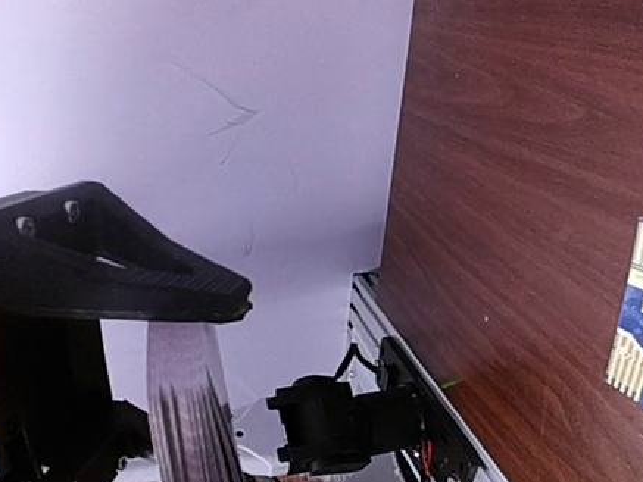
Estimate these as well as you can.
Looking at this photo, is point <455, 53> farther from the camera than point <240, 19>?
no

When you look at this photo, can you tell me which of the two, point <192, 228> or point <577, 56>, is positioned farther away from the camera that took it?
point <192, 228>

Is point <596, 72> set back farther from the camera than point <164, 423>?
yes

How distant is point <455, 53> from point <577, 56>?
roughly 5.8 inches

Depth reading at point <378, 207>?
roughly 24.2 inches

